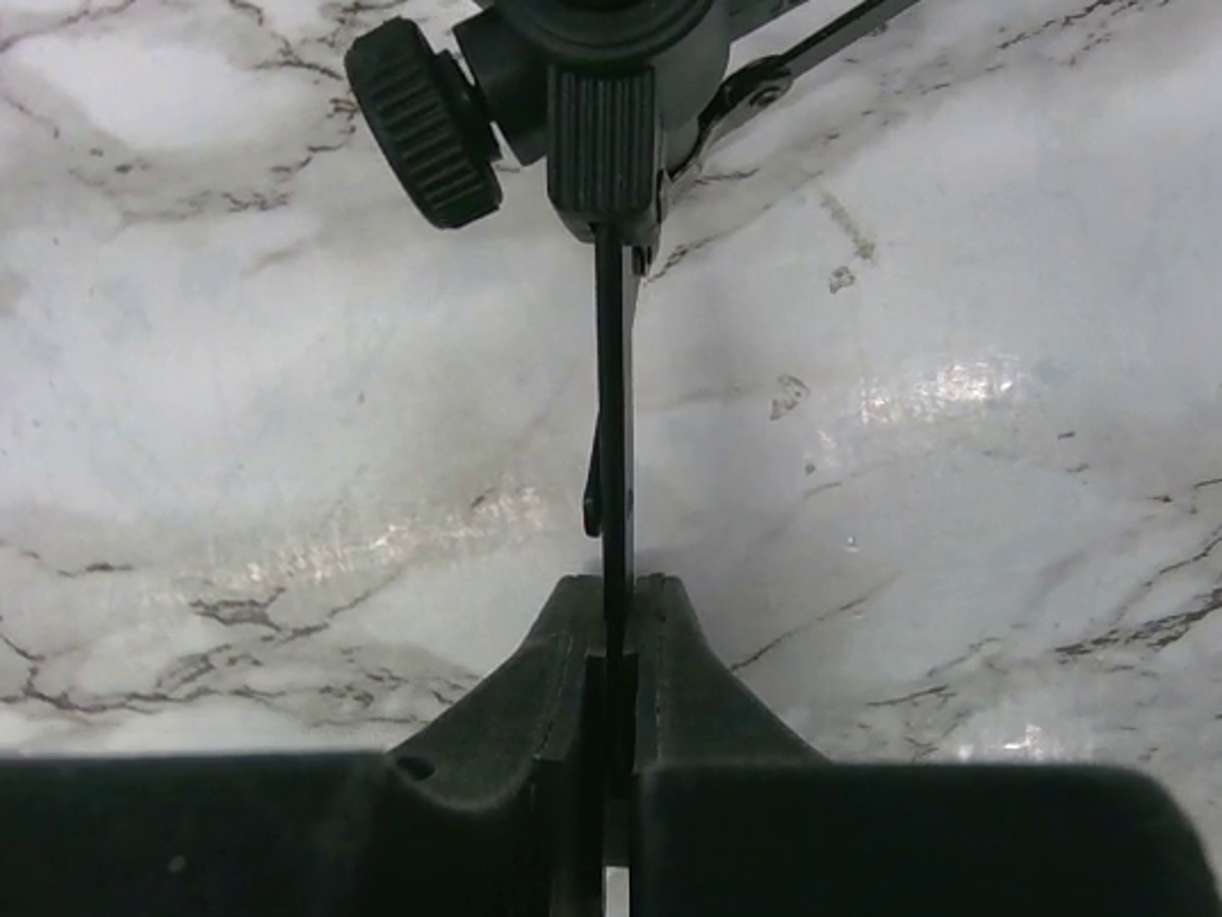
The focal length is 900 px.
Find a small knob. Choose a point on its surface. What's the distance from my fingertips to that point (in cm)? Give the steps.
Where the fingertips would meet: at (626, 598), depth ≈ 14.9 cm
Small knob: at (420, 108), depth ≈ 9.8 cm
Forward = object depth - fingertip depth = 9.8 - 14.9 = -5.1 cm
Right of the fingertips ≈ -2.0 cm
Down from the fingertips ≈ -6.0 cm
Total distance = √(forward² + right² + down²) = √((-5.1)² + (-2.0)² + (-6.0)²) = 8.1 cm
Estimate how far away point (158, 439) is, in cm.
15.8
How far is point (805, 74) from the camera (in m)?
0.148
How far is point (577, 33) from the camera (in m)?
0.090
